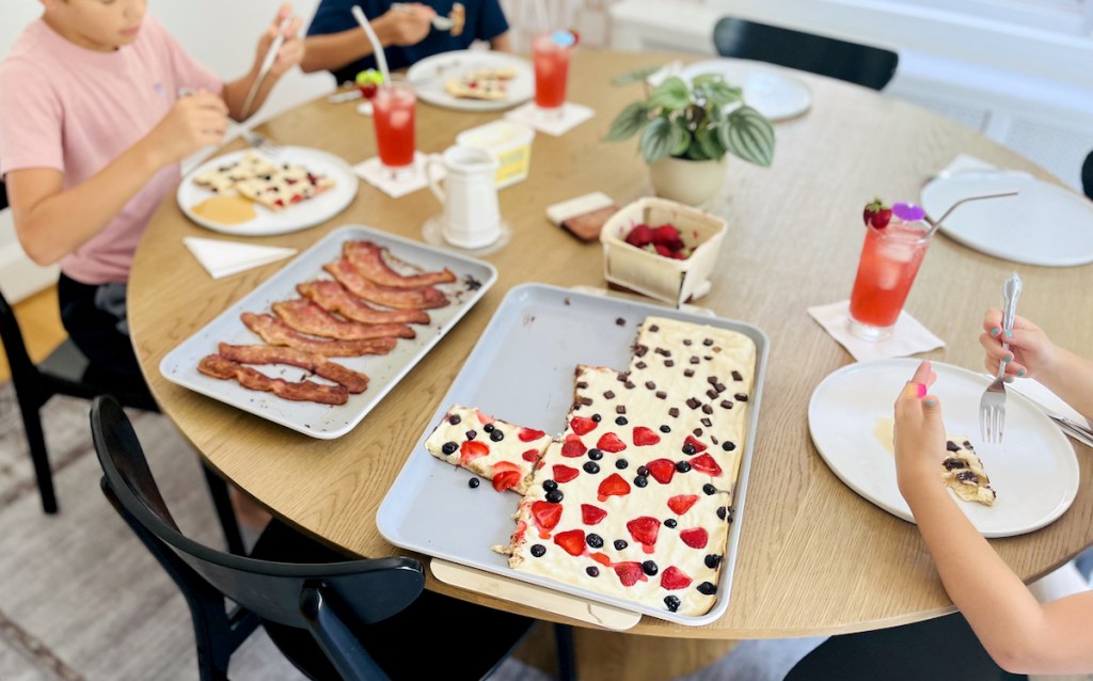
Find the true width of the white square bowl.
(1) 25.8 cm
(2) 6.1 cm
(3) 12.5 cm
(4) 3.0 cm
(3)
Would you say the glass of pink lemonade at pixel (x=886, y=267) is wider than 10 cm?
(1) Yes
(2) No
(2)
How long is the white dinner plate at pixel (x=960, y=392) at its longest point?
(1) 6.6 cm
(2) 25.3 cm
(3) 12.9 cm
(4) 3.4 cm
(2)
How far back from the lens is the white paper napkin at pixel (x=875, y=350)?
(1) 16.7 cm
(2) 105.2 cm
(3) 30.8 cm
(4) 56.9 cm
(2)
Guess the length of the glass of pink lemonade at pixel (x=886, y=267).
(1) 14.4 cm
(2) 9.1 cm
(1)
